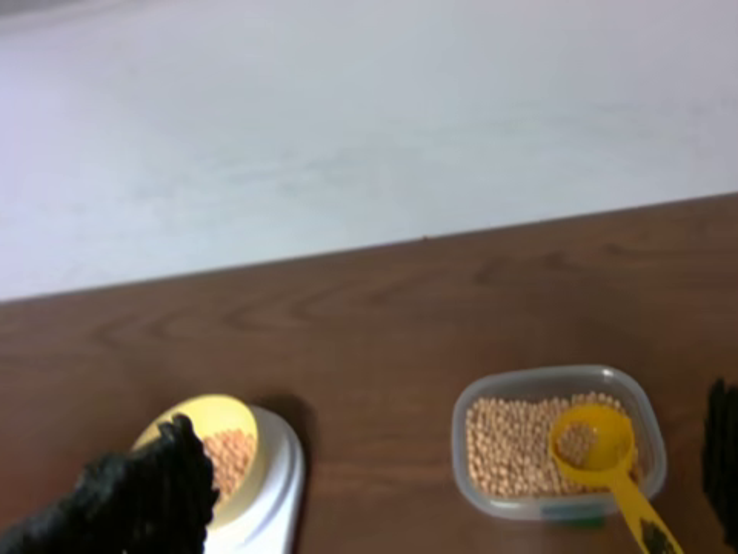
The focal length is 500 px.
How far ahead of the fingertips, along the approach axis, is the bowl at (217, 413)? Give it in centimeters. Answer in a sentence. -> Counting only the direction the gripper points, the bowl at (217, 413) is ahead of the jaw tips by 29.2 centimeters.
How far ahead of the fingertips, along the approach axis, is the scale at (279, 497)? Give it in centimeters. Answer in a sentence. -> Counting only the direction the gripper points, the scale at (279, 497) is ahead of the jaw tips by 24.0 centimeters.
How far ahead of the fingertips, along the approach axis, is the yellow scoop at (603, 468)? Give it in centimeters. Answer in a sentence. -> Counting only the direction the gripper points, the yellow scoop at (603, 468) is ahead of the jaw tips by 21.0 centimeters.
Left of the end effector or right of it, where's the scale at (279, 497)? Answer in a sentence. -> With the gripper as reference, the scale at (279, 497) sits to the left.
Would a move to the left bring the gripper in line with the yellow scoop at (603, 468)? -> no
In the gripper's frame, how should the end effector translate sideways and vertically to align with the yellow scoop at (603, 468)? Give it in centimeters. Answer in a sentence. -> To line the gripper up with the yellow scoop at (603, 468) in its own frame, it should move 12.5 centimeters to the right and 21.9 centimeters down.
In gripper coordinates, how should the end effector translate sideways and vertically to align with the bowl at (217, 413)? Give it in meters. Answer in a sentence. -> In the gripper's own frame, pointing the fingers straight at the bowl at (217, 413) calls for a shift of 0.205 meters to the left and 0.236 meters down.
